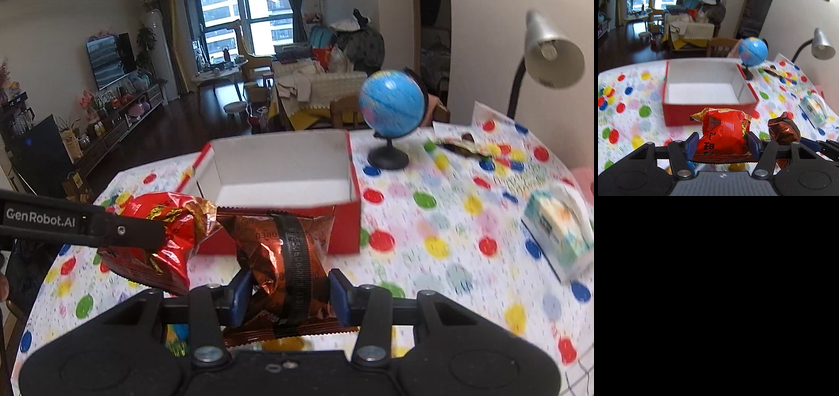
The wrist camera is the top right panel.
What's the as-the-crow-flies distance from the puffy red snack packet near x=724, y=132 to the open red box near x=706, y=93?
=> 38 cm
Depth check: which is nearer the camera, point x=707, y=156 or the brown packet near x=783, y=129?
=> point x=707, y=156
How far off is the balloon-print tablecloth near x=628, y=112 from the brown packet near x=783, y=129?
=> 44 cm
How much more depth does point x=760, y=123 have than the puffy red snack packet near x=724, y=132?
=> 32 cm
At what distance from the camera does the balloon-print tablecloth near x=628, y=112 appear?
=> 36 cm
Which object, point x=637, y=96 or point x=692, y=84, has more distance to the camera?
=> point x=692, y=84
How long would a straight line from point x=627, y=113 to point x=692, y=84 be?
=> 28 cm
